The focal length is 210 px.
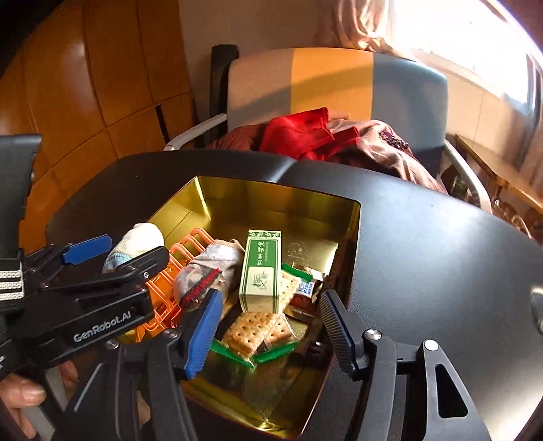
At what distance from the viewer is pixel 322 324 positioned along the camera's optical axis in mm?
181

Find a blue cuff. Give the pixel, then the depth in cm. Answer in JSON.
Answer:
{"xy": [117, 259], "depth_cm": 14.2}

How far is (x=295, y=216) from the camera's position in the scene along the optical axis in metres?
0.317

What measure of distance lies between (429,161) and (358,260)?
830 millimetres

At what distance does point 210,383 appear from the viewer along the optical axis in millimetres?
167

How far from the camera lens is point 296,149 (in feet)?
2.015

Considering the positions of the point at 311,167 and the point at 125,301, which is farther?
the point at 311,167

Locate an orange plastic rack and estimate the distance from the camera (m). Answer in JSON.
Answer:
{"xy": [183, 248], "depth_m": 0.210}

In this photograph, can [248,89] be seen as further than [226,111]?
No

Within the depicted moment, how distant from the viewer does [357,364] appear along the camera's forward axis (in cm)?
6.4

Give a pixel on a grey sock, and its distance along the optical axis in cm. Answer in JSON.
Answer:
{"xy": [210, 268], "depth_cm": 17.2}

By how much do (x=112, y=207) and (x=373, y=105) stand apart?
1.026m

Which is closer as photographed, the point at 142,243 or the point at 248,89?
the point at 142,243

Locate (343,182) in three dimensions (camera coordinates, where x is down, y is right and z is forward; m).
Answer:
(-0.113, 0.148, 0.396)

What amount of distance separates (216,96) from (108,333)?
131.5cm

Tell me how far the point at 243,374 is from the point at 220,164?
1.548 feet

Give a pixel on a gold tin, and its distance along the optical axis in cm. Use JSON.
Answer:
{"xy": [272, 197], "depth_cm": 31.2}

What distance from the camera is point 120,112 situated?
0.780 m

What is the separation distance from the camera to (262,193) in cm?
31.5

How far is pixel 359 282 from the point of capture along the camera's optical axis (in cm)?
24.0

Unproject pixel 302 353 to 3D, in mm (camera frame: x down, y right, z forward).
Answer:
(97, 27, 154)
